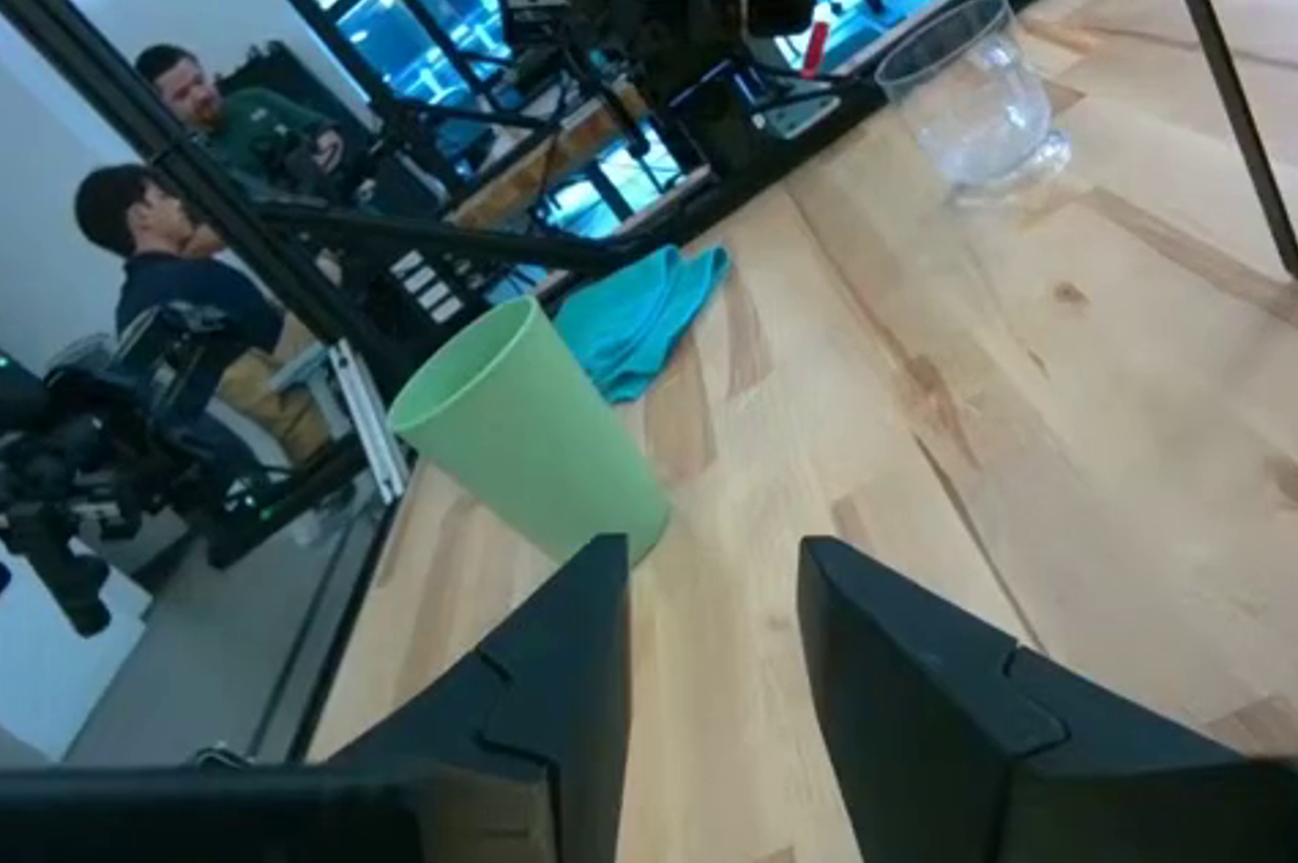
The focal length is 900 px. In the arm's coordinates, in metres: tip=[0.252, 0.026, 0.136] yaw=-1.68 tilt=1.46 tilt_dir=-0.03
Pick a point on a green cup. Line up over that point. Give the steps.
Green cup: pixel (534, 438)
Where the gripper would land: below the picture
Error right in the picture ≈ -0.120 m
Error up in the picture ≈ 0.245 m
Picture right, in the arm's axes = (cos(yaw), sin(yaw)) = (cos(-1.68), sin(-1.68)) = (-0.109, -0.994)
Picture up, in the arm's axes = (-sin(yaw), cos(yaw)) = (0.994, -0.109)
Move = error right × picture right + error up × picture up = -0.120 × (-0.109, -0.994) + 0.245 × (0.994, -0.109) = (0.257, 0.093) m
Goal = tip + move = (0.252, 0.026) + (0.257, 0.093) = (0.509, 0.119) m
Distance to move = √(0.257² + 0.093²) = 0.273 m
Lined up before moving (within 0.02 m)? 0.273 ≥ 0.02, so no
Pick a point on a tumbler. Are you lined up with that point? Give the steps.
Tumbler: pixel (979, 96)
Where the gripper would land: below the picture
Error right in the picture ≈ 0.124 m
Error up in the picture ≈ 0.386 m
Picture right, in the arm's axes = (cos(yaw), sin(yaw)) = (cos(-1.68), sin(-1.68)) = (-0.109, -0.994)
Picture up, in the arm's axes = (-sin(yaw), cos(yaw)) = (0.994, -0.109)
Move = error right × picture right + error up × picture up = 0.124 × (-0.109, -0.994) + 0.386 × (0.994, -0.109) = (0.370, -0.165) m
Goal = tip + move = (0.252, 0.026) + (0.370, -0.165) = (0.622, -0.139) m
Distance to move = √(0.370² + (-0.165)²) = 0.405 m
Lined up (within 0.02 m)? 0.405 ≥ 0.02, so no
